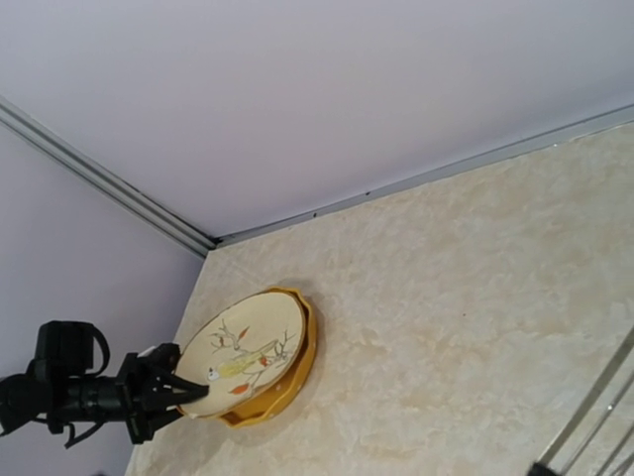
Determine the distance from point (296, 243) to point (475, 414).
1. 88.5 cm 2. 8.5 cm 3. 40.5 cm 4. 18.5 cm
3

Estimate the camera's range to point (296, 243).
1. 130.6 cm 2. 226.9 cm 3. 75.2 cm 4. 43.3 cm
3

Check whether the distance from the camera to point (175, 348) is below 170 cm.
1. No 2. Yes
2

